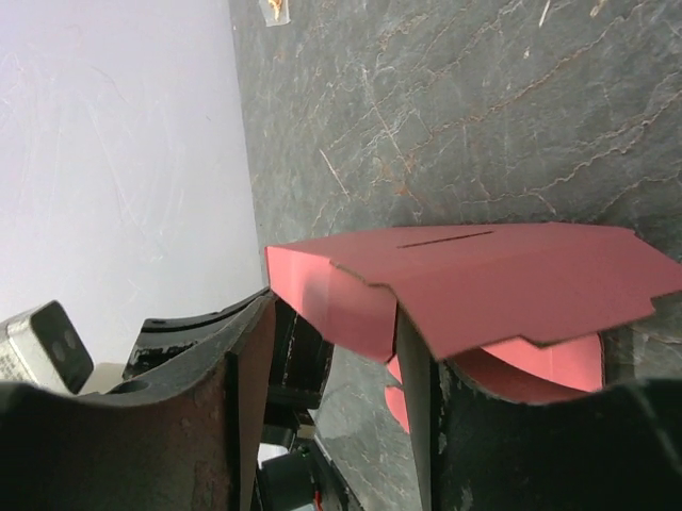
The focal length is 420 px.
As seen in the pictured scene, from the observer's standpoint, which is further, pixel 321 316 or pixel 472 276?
pixel 321 316

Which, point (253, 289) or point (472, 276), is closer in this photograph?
point (472, 276)

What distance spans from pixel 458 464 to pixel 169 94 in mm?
730

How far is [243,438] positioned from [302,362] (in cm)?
13.1

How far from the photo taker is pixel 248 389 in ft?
0.34

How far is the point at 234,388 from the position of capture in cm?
9.1

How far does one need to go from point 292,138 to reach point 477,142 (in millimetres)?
278

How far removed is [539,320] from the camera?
0.08m

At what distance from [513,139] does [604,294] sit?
3.47 inches

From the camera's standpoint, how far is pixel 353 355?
1.160 ft

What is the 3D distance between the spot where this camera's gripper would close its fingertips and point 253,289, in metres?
0.63

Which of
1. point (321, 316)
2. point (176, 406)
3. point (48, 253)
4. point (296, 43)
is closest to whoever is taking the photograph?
point (176, 406)

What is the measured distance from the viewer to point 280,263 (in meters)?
0.20

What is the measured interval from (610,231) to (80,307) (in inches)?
29.10

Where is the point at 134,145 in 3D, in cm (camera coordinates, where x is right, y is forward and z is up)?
(-32.7, 66.1, 17.7)

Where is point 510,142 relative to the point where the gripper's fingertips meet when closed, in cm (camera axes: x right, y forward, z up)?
(6.9, 1.2, 6.3)

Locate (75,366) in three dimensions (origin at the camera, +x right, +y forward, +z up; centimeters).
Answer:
(-12.7, 19.9, -5.3)

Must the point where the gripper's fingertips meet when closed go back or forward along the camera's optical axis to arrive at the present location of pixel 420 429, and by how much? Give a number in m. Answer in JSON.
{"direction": "back", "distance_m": 0.045}

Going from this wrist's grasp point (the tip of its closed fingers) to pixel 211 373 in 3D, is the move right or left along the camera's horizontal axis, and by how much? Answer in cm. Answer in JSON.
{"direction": "left", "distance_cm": 2.3}

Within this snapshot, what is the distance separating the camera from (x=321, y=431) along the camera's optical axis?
0.49m

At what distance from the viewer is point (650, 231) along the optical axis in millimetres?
118

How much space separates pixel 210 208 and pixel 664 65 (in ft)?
2.23

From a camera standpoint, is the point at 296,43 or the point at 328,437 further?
the point at 328,437

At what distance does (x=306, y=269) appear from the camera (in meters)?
0.15

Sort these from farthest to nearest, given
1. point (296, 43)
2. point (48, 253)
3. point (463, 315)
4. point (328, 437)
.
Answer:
point (48, 253), point (328, 437), point (296, 43), point (463, 315)

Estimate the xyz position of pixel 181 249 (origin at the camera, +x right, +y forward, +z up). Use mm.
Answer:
(-269, 709, 11)

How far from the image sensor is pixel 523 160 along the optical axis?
156 millimetres
